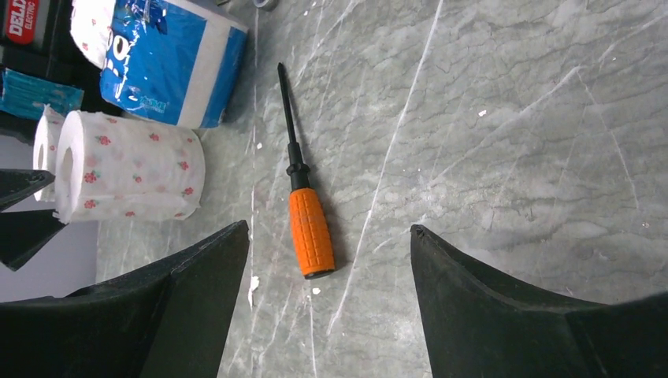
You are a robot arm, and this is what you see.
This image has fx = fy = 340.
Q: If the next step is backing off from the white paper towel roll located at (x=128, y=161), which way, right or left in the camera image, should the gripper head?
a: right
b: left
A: a
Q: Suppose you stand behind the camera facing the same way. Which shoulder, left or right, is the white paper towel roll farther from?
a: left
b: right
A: b
